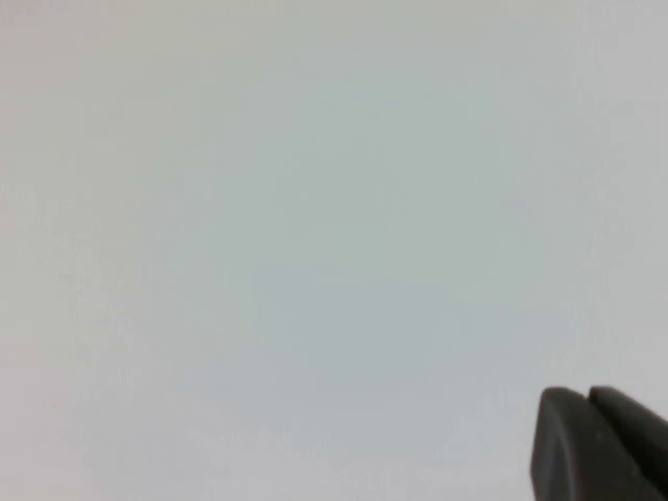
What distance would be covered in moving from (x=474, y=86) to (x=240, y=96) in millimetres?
144

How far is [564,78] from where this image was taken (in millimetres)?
379

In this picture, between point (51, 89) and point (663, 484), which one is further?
point (51, 89)

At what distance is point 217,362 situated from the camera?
40.3 centimetres

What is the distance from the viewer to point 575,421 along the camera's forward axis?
97mm

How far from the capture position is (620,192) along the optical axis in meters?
0.381

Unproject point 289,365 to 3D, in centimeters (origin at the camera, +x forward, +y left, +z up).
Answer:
(40.0, 2.3, -6.8)

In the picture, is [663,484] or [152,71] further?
[152,71]

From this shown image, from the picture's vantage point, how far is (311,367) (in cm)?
39.9

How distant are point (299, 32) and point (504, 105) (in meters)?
0.133

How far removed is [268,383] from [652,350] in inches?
9.24

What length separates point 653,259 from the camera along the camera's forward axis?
0.381 metres

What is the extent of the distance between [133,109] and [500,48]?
22.9cm

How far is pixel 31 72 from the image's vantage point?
40.2 centimetres

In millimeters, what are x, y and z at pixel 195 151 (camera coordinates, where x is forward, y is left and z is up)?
(398, 82, 68)

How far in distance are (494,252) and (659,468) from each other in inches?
12.16

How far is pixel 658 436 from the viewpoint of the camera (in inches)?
3.62

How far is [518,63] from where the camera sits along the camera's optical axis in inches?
14.99

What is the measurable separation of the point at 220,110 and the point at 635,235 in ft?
0.865

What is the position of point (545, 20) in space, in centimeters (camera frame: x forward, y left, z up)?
(37.7, -13.0, 14.2)
